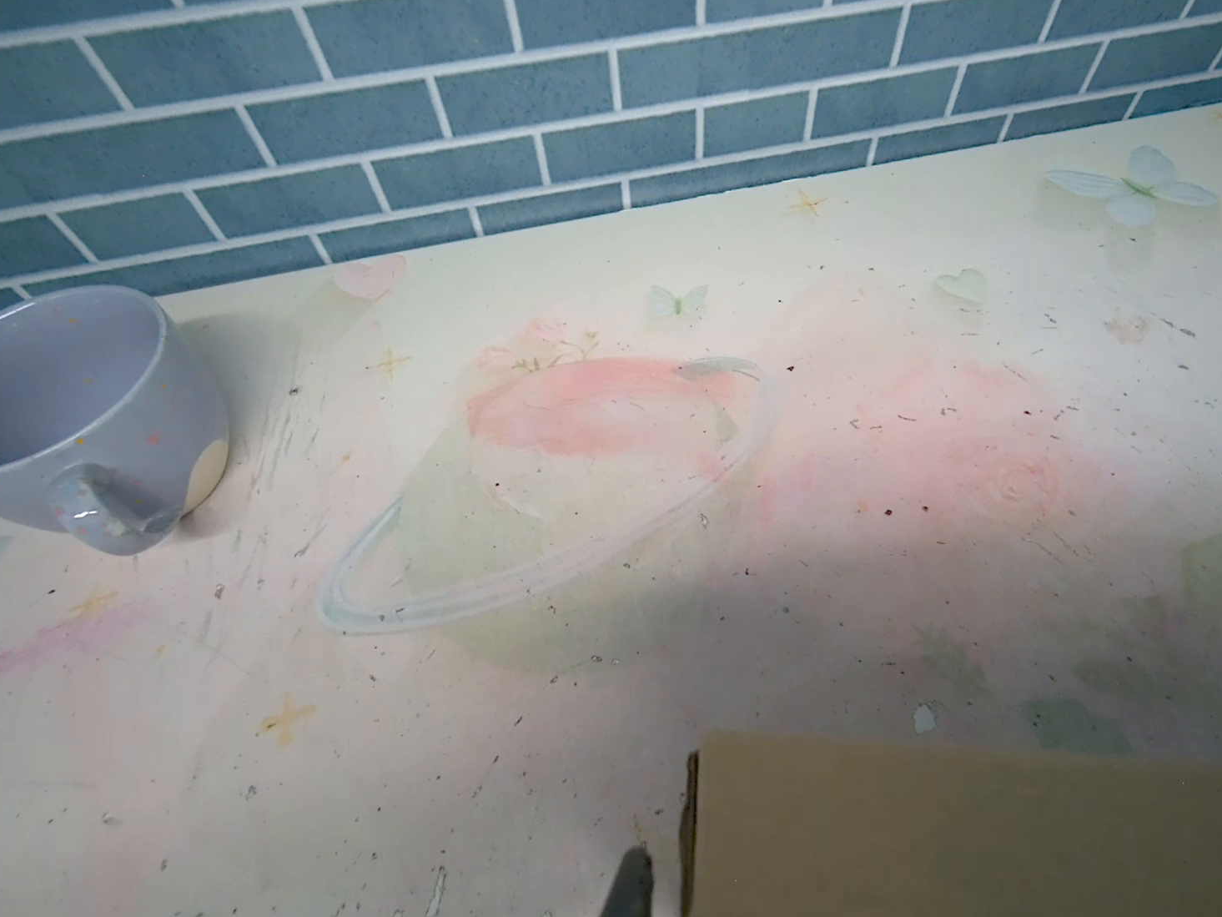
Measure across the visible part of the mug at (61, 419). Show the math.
Actual size ≈ 12.4 cm
Endpoints: (26, 525), (106, 286)
Size in pixels = √((106 - 26)² + (525 - 286)²) = 252 px
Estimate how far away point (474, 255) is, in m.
0.427
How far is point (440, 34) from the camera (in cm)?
36.8
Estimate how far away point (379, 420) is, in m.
0.349
